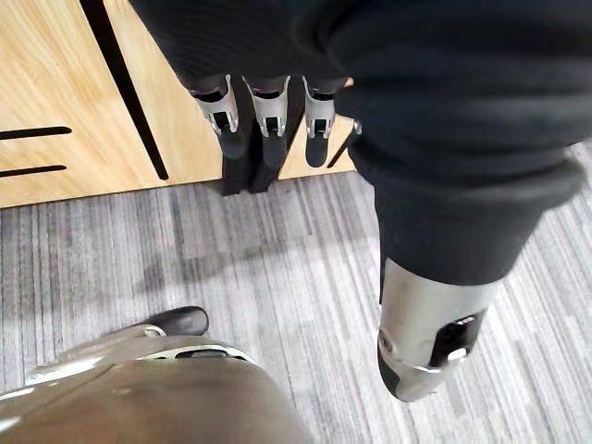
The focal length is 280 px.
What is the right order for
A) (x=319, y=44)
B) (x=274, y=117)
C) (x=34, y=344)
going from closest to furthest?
1. (x=319, y=44)
2. (x=274, y=117)
3. (x=34, y=344)

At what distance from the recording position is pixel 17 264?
567mm

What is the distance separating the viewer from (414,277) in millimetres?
80

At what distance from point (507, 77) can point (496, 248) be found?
1.57 inches

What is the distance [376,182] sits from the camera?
69 mm

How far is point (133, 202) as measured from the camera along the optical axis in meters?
0.648

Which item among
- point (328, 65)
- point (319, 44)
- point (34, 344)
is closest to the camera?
point (319, 44)

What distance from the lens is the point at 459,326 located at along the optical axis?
0.272 feet

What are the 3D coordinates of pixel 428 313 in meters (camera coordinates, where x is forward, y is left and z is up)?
(0.083, -0.037, -0.024)

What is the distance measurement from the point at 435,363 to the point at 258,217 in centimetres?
63.9

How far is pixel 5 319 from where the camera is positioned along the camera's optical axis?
539 mm

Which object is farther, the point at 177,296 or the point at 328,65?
the point at 177,296

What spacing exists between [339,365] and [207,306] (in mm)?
337

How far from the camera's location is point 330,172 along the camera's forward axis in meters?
0.758

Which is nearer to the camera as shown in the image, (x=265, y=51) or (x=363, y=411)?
(x=265, y=51)

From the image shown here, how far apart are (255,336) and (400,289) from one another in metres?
0.606

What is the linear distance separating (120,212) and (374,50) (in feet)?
2.379

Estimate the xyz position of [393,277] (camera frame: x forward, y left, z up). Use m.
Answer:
(0.086, -0.028, -0.015)

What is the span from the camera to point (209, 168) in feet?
1.897

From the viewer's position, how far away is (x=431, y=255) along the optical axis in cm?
7.3

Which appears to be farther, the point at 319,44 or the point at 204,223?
the point at 204,223

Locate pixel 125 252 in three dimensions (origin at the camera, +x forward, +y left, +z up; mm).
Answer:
(614, 392, -49)

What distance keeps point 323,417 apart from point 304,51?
72.3 cm
